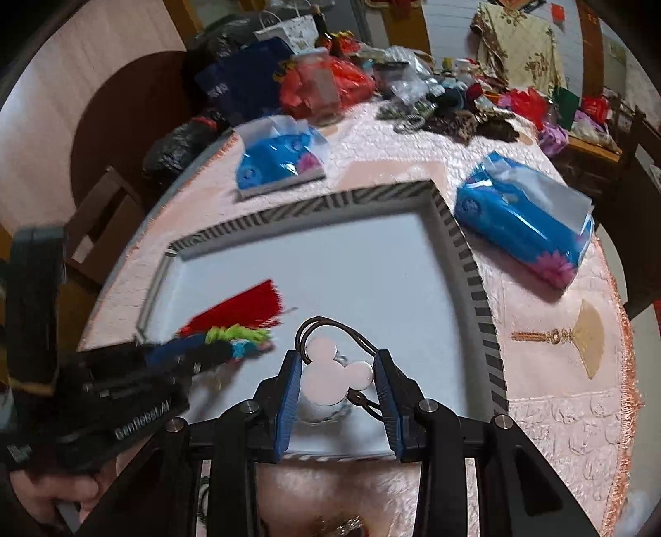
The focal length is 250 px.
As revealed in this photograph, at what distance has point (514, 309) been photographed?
0.170 meters

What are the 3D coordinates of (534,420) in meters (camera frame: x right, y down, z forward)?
(0.145, 0.092, 0.122)

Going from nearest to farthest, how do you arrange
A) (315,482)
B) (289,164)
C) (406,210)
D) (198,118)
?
(315,482)
(406,210)
(289,164)
(198,118)

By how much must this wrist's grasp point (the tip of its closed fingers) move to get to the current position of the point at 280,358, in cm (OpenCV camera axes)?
(-4.3, 1.7, 7.1)

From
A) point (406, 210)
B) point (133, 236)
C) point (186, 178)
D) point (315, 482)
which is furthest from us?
point (186, 178)

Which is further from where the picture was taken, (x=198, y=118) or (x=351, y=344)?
(x=198, y=118)

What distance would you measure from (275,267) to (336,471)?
0.196 meters

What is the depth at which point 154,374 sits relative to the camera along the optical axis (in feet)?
0.348

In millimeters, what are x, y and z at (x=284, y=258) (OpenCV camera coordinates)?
(-49, -36, 258)

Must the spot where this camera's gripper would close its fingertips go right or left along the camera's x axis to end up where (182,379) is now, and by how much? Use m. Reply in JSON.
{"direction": "left", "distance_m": 0.082}

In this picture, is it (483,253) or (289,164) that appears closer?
(483,253)

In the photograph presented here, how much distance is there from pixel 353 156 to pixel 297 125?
9.8 cm

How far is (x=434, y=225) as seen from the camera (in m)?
0.226

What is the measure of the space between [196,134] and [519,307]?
1007 mm

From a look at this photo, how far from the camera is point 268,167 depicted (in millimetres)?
323

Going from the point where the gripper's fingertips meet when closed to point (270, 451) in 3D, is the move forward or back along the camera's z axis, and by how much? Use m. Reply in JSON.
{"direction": "back", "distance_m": 0.066}

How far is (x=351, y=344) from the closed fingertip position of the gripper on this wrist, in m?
0.064

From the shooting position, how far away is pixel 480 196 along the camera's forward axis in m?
0.184

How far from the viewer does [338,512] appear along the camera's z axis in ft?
0.417

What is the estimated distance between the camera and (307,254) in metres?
0.252

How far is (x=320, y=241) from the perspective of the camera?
0.842 feet

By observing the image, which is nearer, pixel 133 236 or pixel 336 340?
pixel 336 340

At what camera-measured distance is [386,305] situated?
0.663 ft

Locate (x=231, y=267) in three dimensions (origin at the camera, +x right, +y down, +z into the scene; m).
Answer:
(-0.115, -0.029, 0.274)

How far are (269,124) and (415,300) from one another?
0.306m

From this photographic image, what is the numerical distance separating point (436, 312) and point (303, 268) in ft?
0.422

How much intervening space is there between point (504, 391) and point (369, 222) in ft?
0.657
